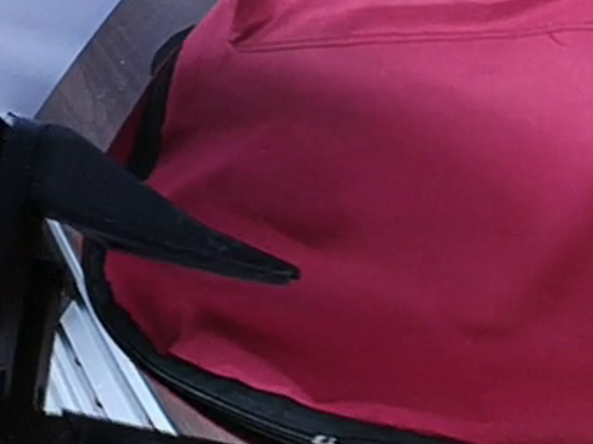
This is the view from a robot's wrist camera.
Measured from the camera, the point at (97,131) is 498mm away.
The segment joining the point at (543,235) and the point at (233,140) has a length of 126mm.
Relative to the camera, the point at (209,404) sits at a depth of 161mm.
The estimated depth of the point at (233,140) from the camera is 236mm.
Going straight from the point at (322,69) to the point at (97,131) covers 331mm.
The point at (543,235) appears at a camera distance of 165mm.
